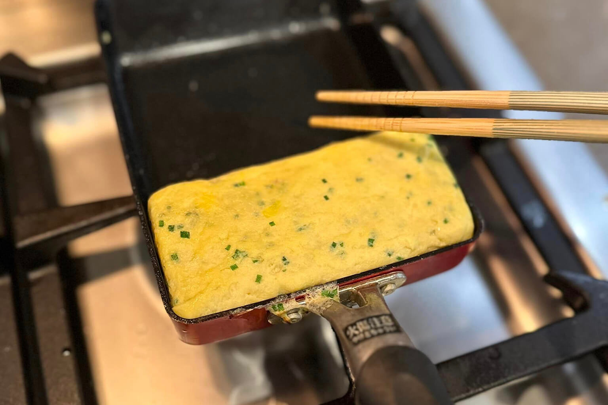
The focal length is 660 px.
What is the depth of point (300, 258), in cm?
27.1
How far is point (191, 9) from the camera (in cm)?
37.1
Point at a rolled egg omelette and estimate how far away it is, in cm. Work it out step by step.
Location: (306, 222)
Opposite edges: (160, 256), (456, 182)
Size in the image = sqrt((456 - 160)**2 + (256 - 182)**2) = 305 px
Real size ~ 13.0 cm
Distance = focal length * real size / size in the image = 660 * 13.0 / 305 = 28.1 cm
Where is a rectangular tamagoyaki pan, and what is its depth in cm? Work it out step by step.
Location: (261, 314)
Opposite edges: (175, 326), (472, 246)
Size in the image = sqrt((472 - 175)**2 + (326 - 246)**2) = 308 px
Real size ~ 12.5 cm
Distance = focal length * real size / size in the image = 660 * 12.5 / 308 = 26.8 cm
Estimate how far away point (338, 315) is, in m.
0.25
